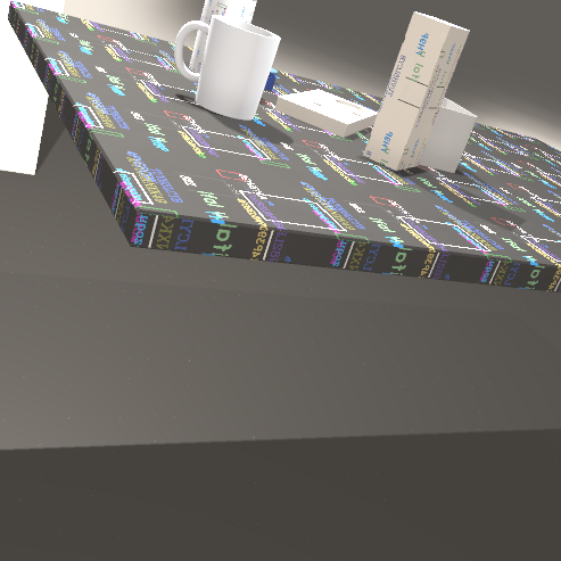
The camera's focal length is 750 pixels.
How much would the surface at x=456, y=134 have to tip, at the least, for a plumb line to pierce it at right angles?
90 deg
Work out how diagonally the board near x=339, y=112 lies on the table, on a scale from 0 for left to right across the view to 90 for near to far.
69 deg
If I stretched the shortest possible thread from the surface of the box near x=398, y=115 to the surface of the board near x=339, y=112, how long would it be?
5.4 centimeters
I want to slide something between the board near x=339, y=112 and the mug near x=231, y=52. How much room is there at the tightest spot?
7.3 centimeters
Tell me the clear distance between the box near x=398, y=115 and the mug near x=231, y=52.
13.7 centimeters
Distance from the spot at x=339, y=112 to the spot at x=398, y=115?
16.7 centimeters
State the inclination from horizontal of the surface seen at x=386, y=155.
90 deg
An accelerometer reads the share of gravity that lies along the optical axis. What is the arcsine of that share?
23 deg
